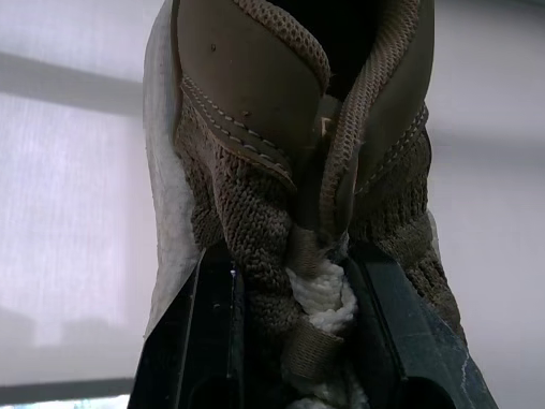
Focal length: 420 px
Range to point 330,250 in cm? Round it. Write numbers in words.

Eight centimetres

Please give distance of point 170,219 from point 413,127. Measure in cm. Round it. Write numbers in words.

Six centimetres

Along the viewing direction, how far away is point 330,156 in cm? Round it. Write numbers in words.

Seven centimetres

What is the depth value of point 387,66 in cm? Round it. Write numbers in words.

Eight centimetres

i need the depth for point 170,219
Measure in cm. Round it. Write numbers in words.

Ten centimetres

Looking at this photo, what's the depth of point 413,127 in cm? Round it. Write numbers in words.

Nine centimetres

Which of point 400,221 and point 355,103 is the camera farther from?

Point 400,221

